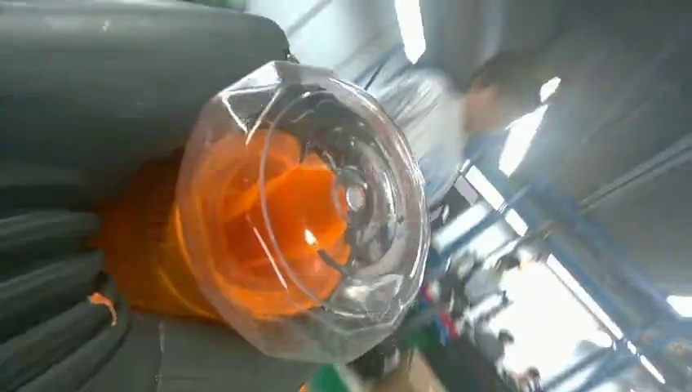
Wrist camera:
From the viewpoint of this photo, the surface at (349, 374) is 79.6 cm away.
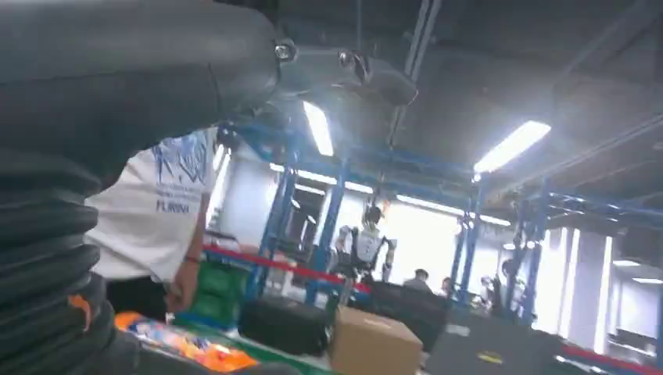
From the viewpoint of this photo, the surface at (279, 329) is 87.8 cm away.
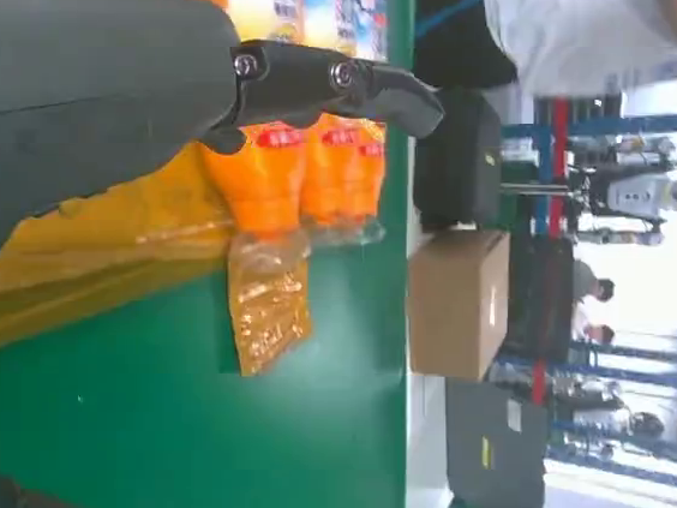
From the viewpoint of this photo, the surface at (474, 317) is 83.2 cm away.
